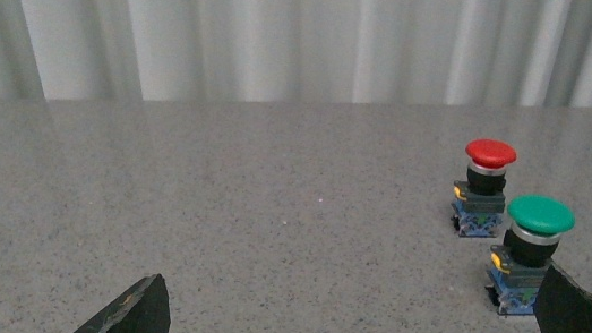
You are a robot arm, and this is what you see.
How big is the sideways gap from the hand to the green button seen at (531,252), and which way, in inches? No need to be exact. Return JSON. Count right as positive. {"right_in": 5}
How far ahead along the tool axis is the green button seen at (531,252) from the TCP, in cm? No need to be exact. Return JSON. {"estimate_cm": 14}
